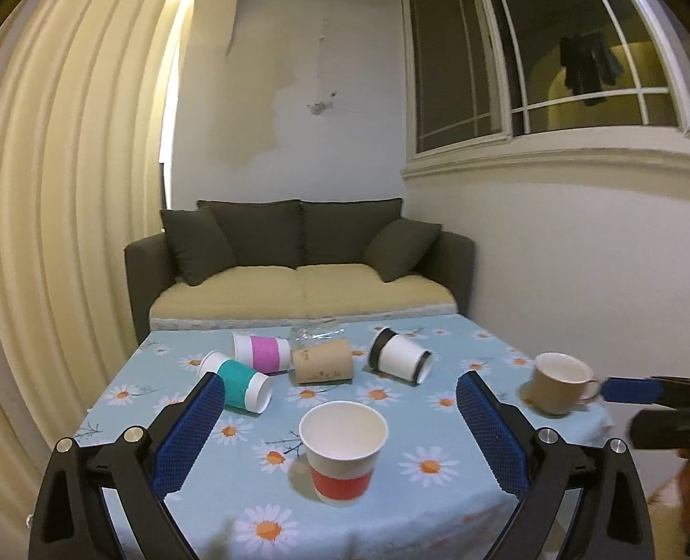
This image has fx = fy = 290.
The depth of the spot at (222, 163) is 139.9 centimeters.
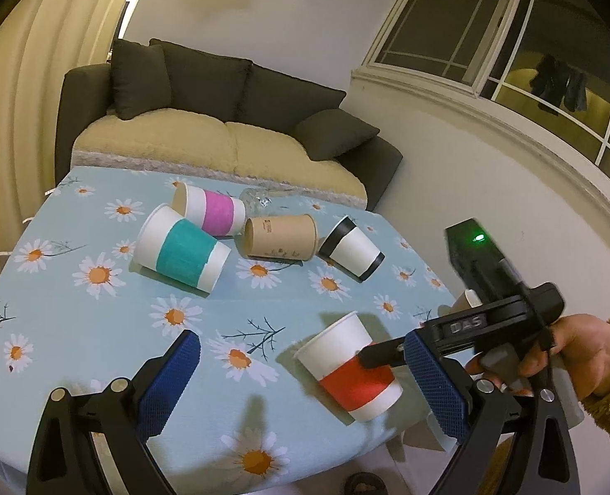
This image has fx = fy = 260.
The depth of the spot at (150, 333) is 19.5 centimeters.
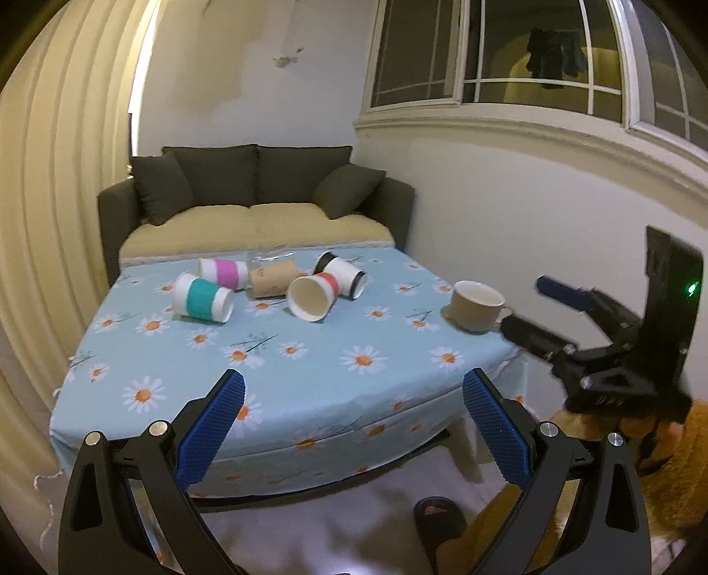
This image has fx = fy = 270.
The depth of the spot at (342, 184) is 123.1 centimeters.
